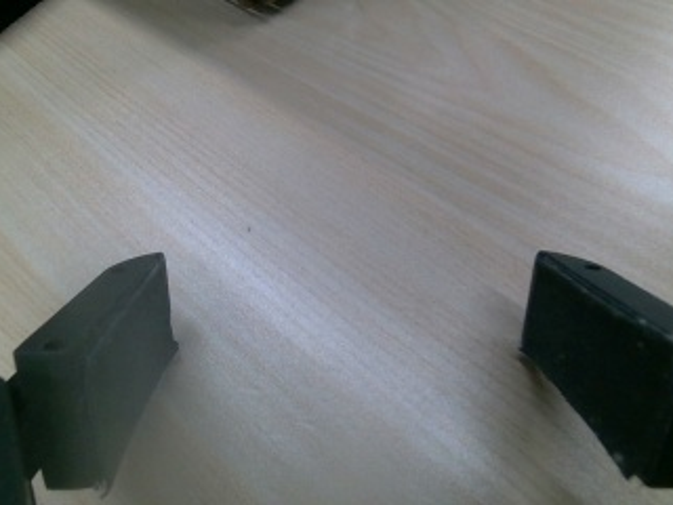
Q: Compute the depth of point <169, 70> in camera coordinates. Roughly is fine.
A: Around 14 centimetres
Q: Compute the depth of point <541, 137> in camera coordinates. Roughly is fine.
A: Around 13 centimetres
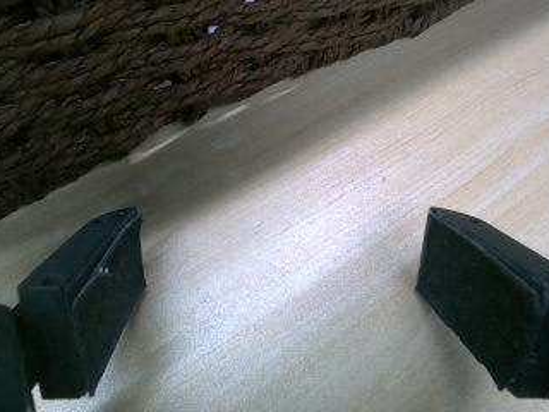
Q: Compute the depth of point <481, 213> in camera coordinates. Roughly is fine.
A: Around 12 centimetres
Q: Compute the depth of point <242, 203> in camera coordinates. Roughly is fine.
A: Around 11 centimetres
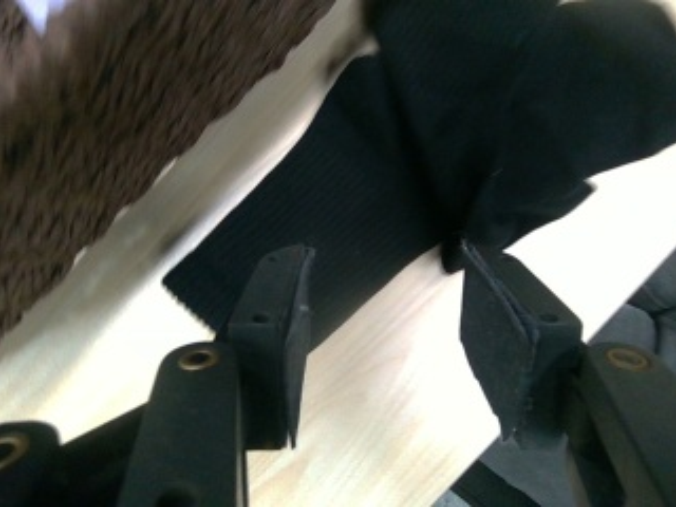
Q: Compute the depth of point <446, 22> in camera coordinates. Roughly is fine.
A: Around 20 centimetres
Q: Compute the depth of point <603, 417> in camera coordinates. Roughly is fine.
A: Around 6 centimetres
